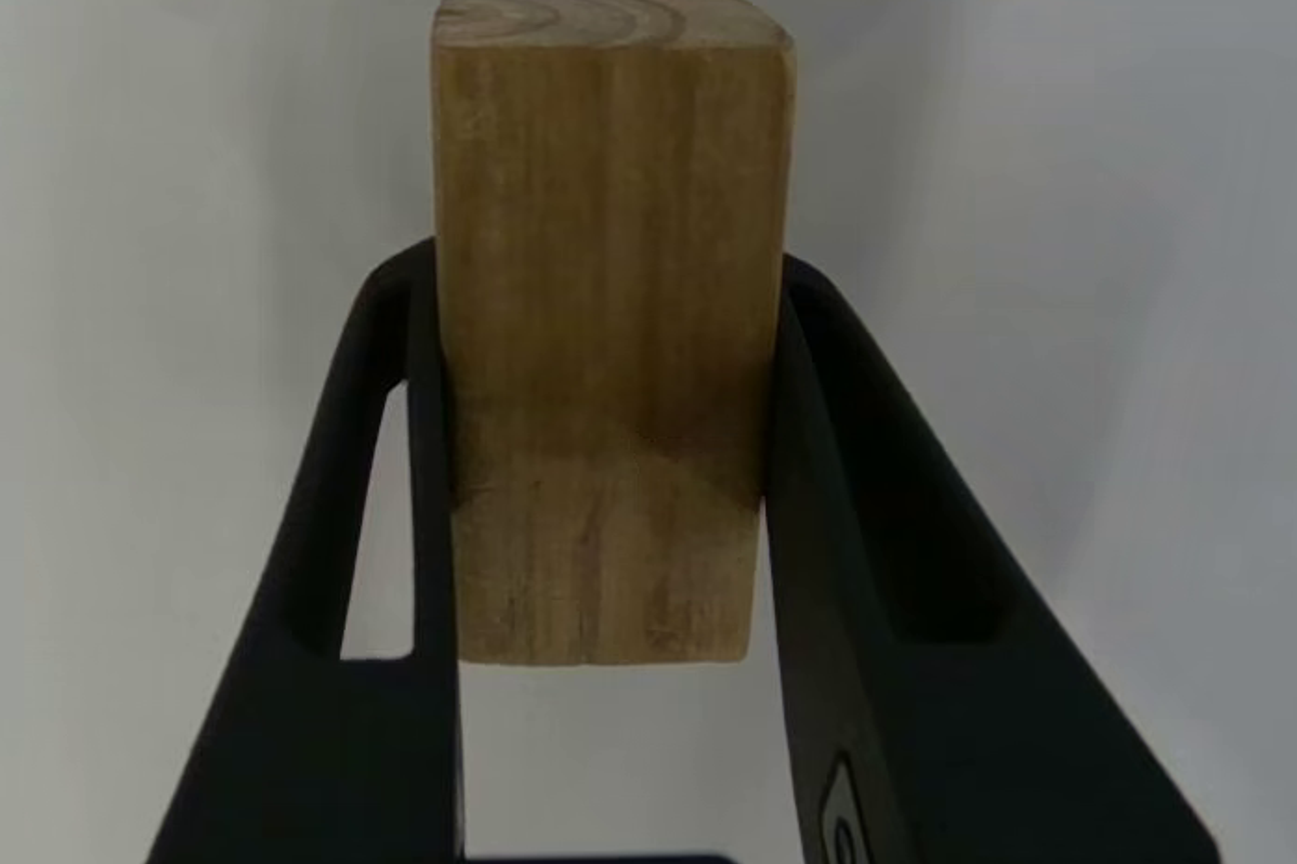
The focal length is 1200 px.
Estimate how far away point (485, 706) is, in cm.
17.1
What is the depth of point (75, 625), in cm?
16.4
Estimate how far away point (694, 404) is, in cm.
10.3
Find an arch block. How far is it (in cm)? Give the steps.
Pixel: (608, 261)
Edge pixels: (441, 328), (775, 328)
Span in the image = 775 - 441 = 334 px
Actual span ≈ 2.8 cm
Depth = focal length × actual span / span in the image = 1200 × 2.8 / 334 = 10.1 cm
